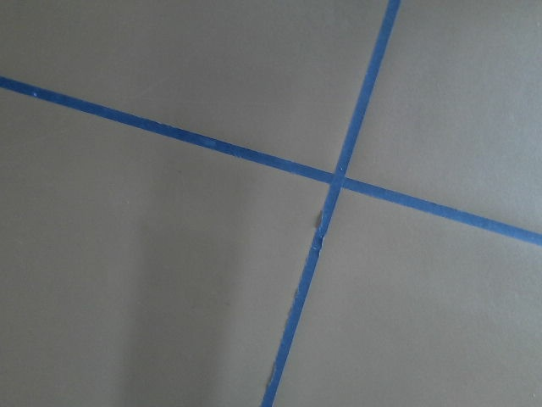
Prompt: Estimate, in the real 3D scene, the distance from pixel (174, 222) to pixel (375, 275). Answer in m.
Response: 0.190 m

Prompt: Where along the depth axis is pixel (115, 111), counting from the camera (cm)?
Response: 35.5 cm

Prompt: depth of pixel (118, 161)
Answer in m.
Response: 0.358 m

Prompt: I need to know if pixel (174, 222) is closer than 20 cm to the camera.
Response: no

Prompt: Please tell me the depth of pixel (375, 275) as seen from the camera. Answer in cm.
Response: 35.7 cm

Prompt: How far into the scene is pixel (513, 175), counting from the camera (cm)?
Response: 34.7 cm

